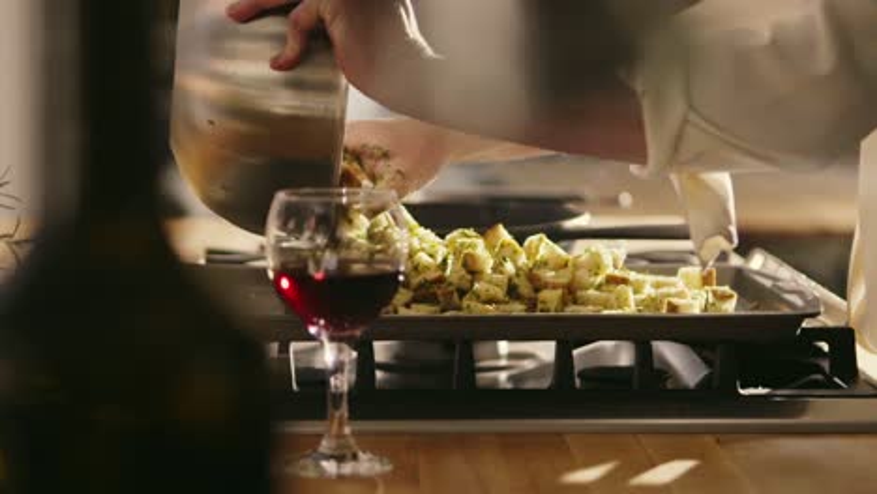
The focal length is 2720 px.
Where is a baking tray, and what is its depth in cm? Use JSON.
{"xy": [743, 326], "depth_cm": 197.2}
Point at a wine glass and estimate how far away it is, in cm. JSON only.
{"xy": [338, 294], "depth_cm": 169.1}
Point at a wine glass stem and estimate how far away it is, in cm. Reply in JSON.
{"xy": [338, 401], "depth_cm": 171.1}
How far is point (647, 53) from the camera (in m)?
2.35
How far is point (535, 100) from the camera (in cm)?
237.0
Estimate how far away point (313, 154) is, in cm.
228.5
